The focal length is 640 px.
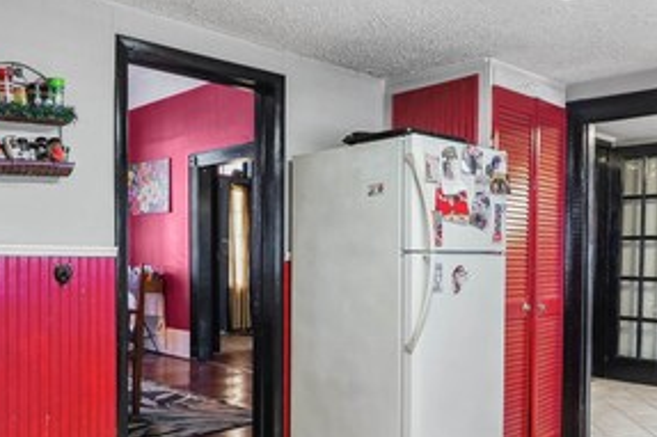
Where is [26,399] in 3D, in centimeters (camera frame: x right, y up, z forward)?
(-117, -70, 232)

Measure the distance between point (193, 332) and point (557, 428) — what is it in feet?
12.1

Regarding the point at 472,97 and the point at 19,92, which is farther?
the point at 472,97

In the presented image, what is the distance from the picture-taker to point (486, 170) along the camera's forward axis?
3175mm

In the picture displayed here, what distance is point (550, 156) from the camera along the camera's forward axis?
4.02 m

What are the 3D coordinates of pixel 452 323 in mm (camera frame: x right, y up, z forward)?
(543, -485, 2950)

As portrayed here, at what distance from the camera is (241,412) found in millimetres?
4451

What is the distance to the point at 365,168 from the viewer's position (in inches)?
118

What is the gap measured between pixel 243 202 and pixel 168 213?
1.59m

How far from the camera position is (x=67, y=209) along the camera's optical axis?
250cm

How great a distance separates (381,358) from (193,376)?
3.26m

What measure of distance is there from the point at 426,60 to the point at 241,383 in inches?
125

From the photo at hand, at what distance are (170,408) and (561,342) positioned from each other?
8.74 ft

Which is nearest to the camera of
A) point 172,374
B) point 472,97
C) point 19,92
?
point 19,92

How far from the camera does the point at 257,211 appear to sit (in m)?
3.42

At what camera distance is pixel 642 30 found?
10.5ft

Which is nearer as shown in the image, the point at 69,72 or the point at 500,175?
the point at 69,72

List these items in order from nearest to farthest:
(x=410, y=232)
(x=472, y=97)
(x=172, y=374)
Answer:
(x=410, y=232)
(x=472, y=97)
(x=172, y=374)

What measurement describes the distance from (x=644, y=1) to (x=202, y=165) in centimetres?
409

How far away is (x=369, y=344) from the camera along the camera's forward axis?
294 cm

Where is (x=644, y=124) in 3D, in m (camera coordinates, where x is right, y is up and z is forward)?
(2.60, 0.75, 5.82)

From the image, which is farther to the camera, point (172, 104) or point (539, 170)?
point (172, 104)

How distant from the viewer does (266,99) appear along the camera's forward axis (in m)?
3.42
